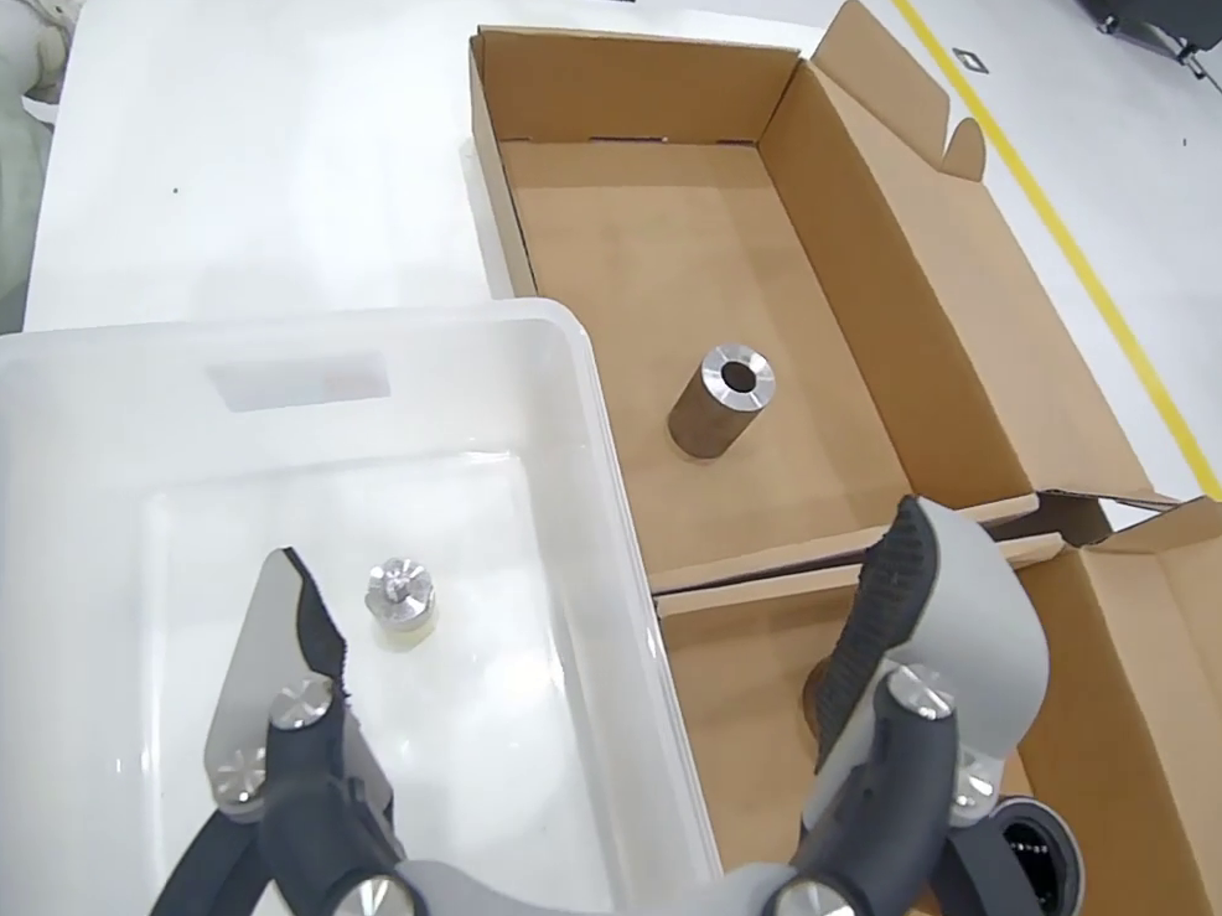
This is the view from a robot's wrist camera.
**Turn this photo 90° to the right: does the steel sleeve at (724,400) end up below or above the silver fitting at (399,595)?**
below

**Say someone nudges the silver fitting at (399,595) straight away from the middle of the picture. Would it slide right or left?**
left

